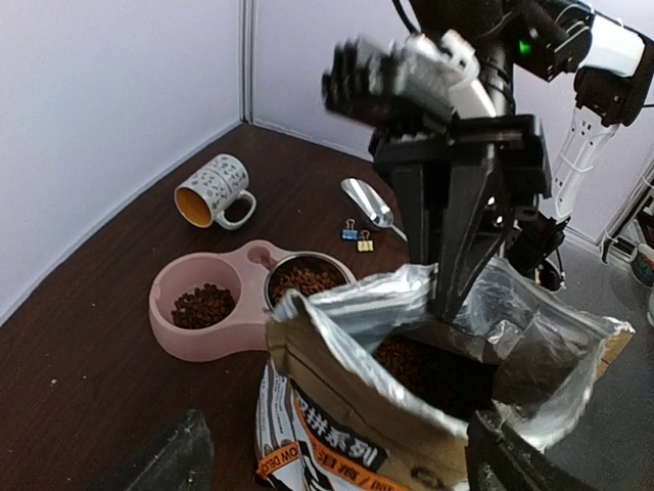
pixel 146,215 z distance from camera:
0.589 meters
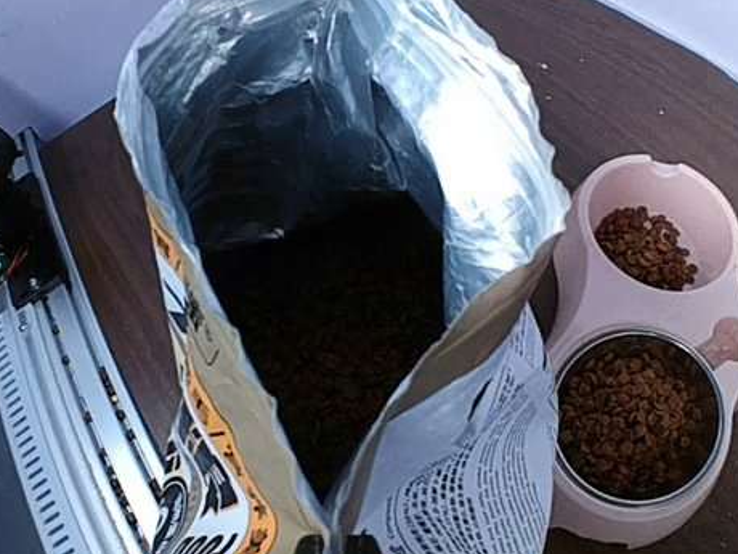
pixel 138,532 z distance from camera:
0.348 meters
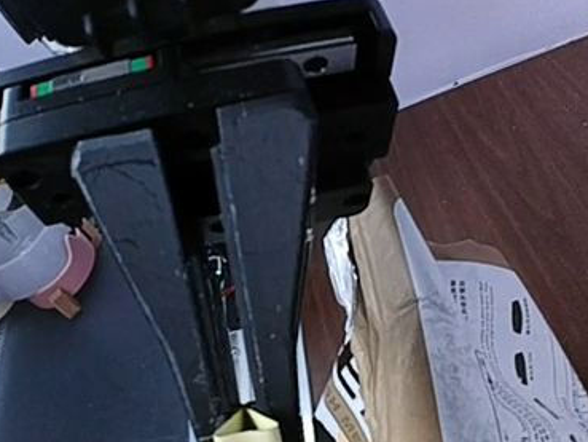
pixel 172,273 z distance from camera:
0.102 meters
